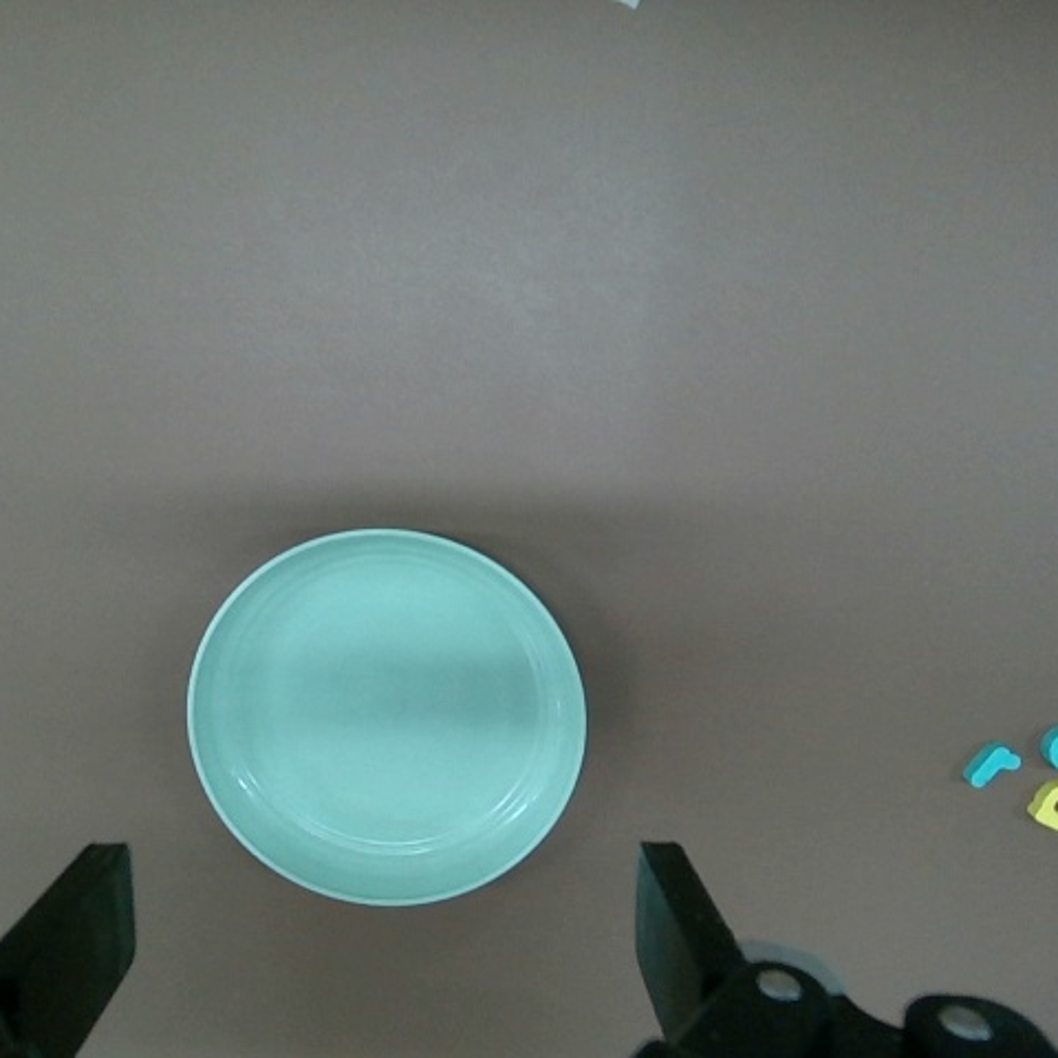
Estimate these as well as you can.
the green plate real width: 19.7 cm.
